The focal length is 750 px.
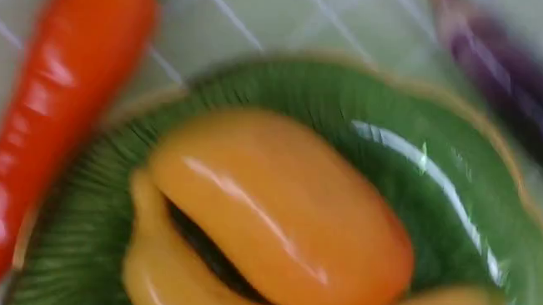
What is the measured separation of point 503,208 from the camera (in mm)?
347

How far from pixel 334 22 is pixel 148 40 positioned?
0.10 m

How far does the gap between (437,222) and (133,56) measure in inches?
6.20

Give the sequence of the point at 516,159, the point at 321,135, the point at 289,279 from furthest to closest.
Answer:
the point at 516,159, the point at 321,135, the point at 289,279

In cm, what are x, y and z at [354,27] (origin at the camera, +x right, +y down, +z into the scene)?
(4.2, -6.3, 38.4)

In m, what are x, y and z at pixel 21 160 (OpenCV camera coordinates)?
(-0.095, 0.003, 0.307)

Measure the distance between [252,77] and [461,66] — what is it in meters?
0.12

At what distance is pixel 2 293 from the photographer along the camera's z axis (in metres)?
0.32

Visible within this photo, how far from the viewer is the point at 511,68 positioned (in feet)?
1.23

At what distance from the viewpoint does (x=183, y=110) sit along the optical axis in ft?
1.05

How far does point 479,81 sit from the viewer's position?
37.8 cm

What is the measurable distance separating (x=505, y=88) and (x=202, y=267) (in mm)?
178

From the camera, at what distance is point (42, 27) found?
0.31 meters

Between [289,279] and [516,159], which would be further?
[516,159]

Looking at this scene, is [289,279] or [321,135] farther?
[321,135]

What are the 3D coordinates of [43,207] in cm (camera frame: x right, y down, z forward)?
(-8.8, 2.2, 30.9)

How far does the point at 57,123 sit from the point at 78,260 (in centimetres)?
5.5

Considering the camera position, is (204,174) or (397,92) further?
(397,92)

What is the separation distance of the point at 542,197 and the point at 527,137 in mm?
48

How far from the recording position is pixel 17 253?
30.7 centimetres

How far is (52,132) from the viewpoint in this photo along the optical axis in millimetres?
308

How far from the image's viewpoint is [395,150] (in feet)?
1.15

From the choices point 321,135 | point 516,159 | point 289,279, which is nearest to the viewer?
point 289,279
